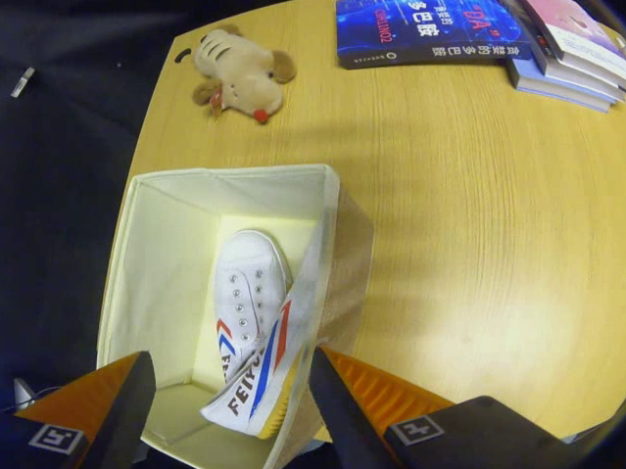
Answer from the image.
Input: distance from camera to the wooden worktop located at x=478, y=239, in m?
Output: 0.313 meters
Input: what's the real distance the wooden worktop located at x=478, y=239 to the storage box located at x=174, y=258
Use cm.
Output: 33.3 centimeters
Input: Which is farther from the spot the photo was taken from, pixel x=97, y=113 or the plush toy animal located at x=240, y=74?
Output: pixel x=97, y=113
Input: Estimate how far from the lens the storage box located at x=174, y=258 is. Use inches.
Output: 13.1 inches
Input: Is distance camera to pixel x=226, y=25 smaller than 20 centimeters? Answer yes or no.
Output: no
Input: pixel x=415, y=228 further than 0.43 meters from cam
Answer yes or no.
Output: no
